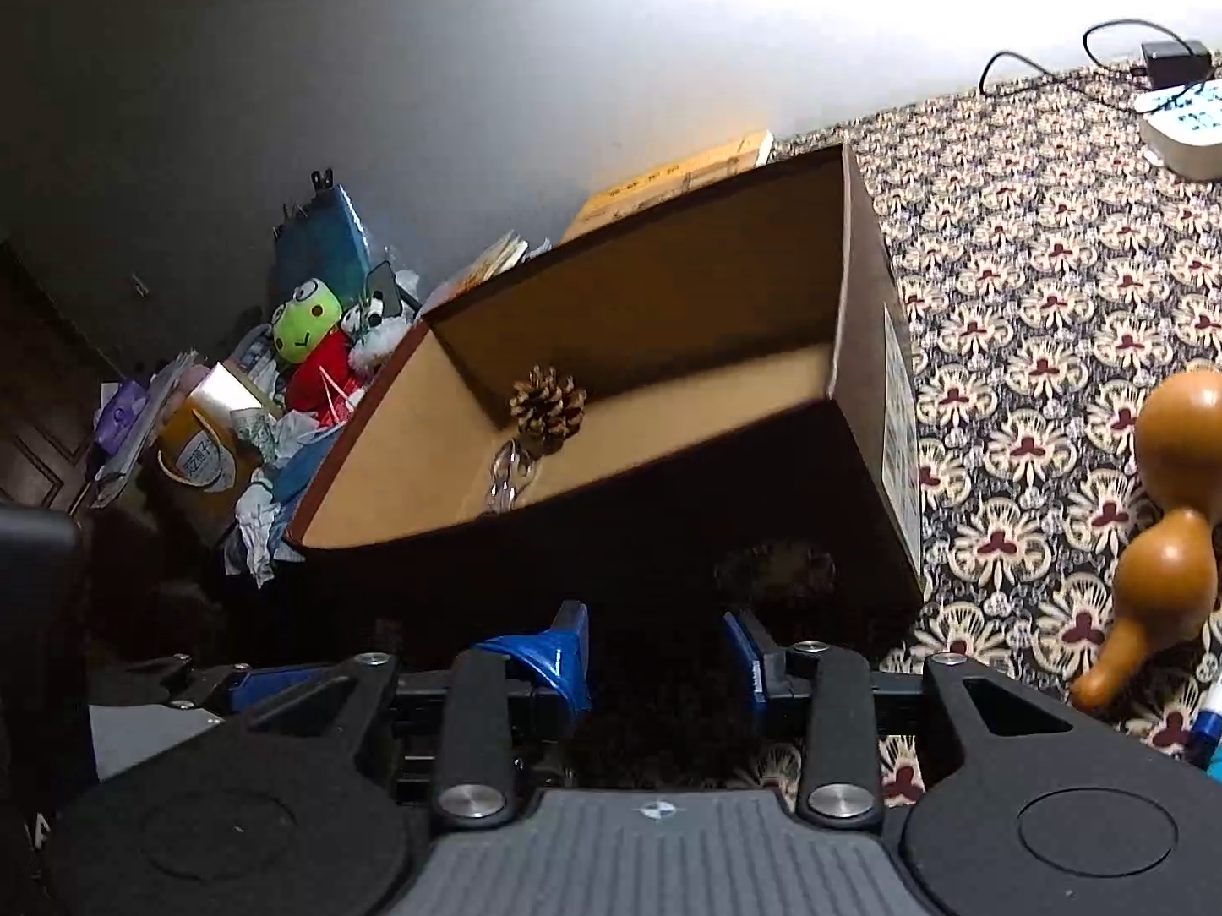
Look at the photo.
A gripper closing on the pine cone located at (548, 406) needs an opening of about 0.052 m.
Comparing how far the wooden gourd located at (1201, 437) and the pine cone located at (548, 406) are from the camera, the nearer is the wooden gourd.
